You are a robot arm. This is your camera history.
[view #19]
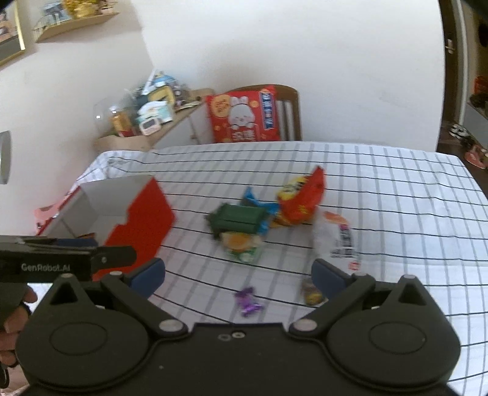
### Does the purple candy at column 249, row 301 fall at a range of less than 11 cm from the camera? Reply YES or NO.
NO

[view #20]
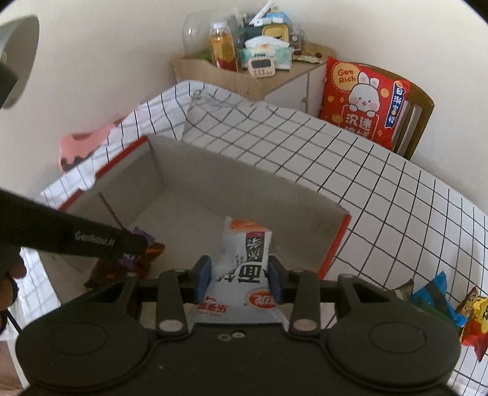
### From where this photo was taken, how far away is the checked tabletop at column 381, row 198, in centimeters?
The distance from the camera to the checked tabletop at column 381, row 198 is 31.5 cm.

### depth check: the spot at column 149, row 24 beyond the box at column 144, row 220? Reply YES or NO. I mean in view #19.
YES

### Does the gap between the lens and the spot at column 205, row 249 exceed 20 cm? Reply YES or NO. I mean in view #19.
YES

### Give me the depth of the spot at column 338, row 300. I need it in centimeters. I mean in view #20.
Measured from the camera, the spot at column 338, row 300 is 7.9 cm away.

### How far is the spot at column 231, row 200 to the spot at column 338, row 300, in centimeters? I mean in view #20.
The 3D distance between the spot at column 231, row 200 and the spot at column 338, row 300 comes to 20.7 cm.

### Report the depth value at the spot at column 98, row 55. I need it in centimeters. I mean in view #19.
From the look of it, the spot at column 98, row 55 is 75.1 cm from the camera.

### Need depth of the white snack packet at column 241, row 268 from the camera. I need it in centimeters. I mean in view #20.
The distance from the camera to the white snack packet at column 241, row 268 comes out to 12.2 cm.

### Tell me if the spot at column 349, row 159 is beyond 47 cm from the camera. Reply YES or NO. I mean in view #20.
NO

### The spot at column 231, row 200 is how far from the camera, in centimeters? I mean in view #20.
Looking through the camera, the spot at column 231, row 200 is about 27.5 cm away.

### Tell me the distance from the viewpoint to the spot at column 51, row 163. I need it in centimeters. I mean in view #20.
Looking through the camera, the spot at column 51, row 163 is about 46.3 cm away.

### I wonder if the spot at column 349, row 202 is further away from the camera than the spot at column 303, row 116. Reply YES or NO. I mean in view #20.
NO

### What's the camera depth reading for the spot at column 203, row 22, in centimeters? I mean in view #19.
From the look of it, the spot at column 203, row 22 is 87.1 cm from the camera.

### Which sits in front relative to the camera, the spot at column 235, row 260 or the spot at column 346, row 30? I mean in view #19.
In the comparison between the spot at column 235, row 260 and the spot at column 346, row 30, the closer to the camera is the spot at column 235, row 260.

